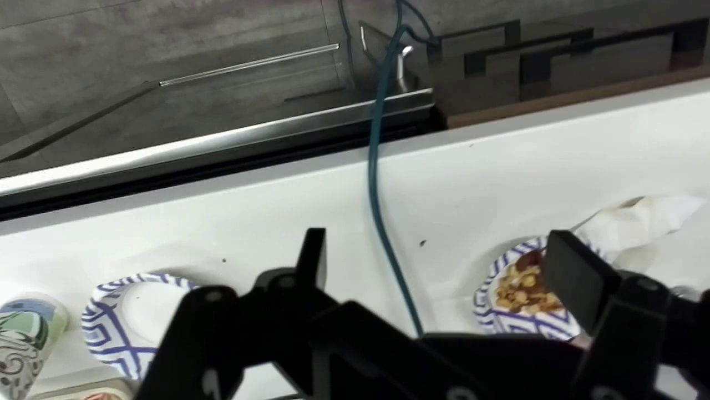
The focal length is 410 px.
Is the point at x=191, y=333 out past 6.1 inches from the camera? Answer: nope
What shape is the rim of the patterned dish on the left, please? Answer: Round
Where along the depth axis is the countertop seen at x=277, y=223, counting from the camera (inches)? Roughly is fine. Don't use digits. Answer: sixteen inches
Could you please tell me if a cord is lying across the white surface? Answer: Yes, a cord runs across the white surface.
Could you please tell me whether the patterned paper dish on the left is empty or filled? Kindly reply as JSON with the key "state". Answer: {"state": "empty"}
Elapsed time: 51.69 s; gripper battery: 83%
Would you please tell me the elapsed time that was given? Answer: 51.69 s
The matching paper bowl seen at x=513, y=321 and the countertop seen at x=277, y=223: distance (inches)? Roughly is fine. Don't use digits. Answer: eleven inches
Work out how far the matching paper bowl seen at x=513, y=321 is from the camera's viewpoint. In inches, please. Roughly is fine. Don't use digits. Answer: eighteen inches
